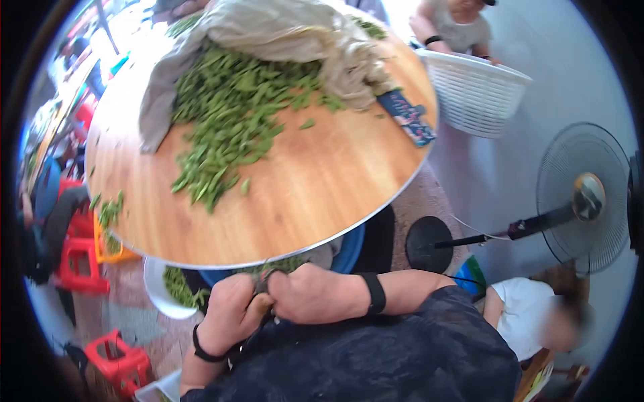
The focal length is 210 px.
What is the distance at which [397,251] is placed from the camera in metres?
1.126

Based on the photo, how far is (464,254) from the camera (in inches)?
47.07

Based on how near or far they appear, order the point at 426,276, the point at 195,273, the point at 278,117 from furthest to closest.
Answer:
the point at 195,273
the point at 278,117
the point at 426,276

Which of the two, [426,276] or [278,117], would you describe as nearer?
[426,276]

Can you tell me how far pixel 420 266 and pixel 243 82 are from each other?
1.275 metres

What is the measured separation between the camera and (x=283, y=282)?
215 millimetres

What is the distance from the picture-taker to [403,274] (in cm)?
29.1

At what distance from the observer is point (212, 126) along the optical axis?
299mm

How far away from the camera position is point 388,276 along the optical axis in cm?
27.6

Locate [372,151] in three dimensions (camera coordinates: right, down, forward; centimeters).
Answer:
(8.2, -10.0, 38.2)

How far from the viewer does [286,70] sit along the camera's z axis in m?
0.367

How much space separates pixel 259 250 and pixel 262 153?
162 millimetres

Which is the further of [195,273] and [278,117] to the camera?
[195,273]

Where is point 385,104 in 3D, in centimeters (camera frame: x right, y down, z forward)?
(12.9, -22.7, 42.1)

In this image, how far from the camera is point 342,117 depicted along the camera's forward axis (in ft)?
1.273

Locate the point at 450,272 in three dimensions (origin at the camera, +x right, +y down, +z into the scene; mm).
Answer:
(789, 455, 1123)

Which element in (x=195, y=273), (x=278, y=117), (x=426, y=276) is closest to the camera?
(x=426, y=276)

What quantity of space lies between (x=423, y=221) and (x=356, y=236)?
894 mm

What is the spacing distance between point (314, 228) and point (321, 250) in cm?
19.0

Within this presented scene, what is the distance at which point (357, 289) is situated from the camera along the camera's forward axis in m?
0.250

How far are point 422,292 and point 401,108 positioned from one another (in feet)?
1.261

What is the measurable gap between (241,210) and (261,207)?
32 millimetres
